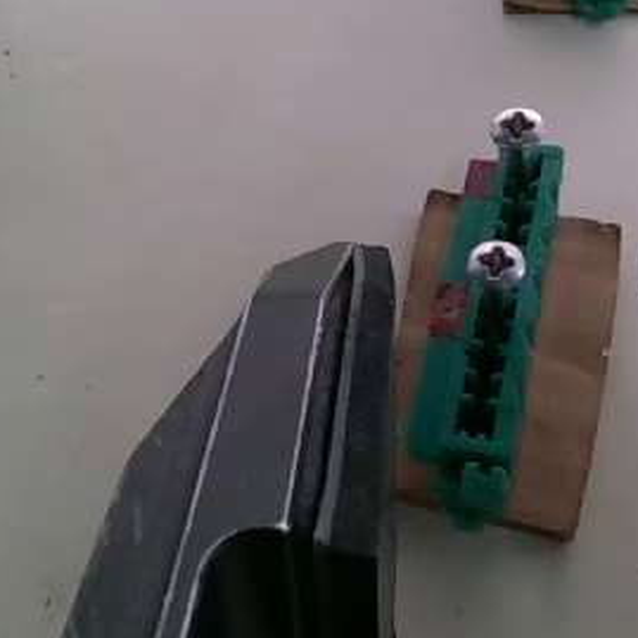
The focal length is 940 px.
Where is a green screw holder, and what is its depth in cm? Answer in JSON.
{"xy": [470, 397], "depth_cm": 10.2}
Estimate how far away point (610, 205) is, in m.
0.132
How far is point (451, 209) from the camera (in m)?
0.126
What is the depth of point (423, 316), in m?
0.117
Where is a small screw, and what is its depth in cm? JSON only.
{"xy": [496, 264], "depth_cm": 10.7}
